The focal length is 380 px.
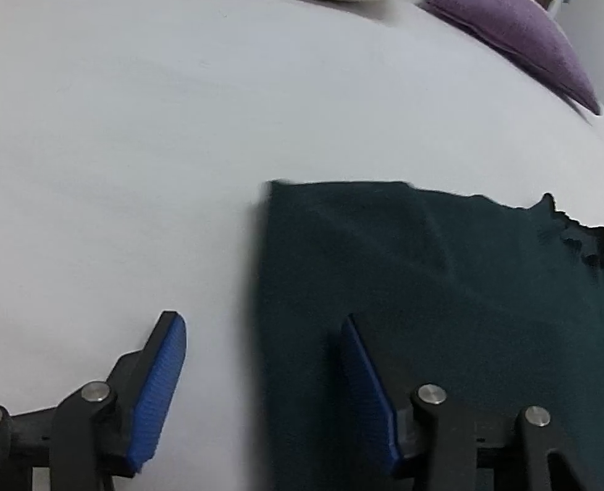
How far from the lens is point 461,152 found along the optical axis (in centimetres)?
26.6

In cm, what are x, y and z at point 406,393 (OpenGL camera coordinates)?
(2.4, -3.4, -8.0)

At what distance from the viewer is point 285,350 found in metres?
0.121

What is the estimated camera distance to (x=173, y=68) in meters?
0.207

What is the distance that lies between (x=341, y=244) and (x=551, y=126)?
1.490 ft

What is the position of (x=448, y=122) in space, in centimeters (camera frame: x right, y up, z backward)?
(12.4, 10.0, -28.8)

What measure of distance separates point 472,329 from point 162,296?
0.123m

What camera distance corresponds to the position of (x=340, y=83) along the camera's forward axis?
0.261 meters

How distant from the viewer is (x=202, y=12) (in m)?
0.270

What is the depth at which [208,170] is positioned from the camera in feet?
0.552

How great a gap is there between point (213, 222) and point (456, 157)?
0.192m

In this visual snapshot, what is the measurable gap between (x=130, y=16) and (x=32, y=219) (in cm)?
20.2

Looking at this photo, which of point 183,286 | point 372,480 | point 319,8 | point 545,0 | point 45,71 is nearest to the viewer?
point 372,480

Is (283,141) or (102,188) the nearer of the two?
(102,188)

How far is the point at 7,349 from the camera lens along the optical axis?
0.307 feet

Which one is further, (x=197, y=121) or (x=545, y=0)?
(x=545, y=0)

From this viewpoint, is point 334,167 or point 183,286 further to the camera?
point 334,167

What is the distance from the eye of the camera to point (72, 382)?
0.322 ft

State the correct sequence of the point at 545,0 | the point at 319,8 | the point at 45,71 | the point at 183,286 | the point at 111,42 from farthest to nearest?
1. the point at 545,0
2. the point at 319,8
3. the point at 111,42
4. the point at 45,71
5. the point at 183,286

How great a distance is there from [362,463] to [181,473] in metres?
0.054

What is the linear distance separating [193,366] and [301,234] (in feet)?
0.210

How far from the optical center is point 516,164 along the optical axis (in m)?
0.298

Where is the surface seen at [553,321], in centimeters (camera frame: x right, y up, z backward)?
(14.3, -4.4, -17.7)
